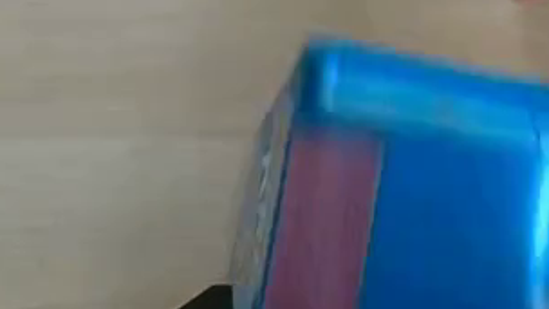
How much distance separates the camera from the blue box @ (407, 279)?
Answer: 63 millimeters
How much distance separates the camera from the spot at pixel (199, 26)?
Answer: 200 millimeters
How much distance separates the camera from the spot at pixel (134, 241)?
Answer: 184 millimeters
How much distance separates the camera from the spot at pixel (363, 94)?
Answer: 66 millimeters
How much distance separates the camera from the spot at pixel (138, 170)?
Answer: 189 millimeters
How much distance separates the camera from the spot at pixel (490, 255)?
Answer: 63 millimeters
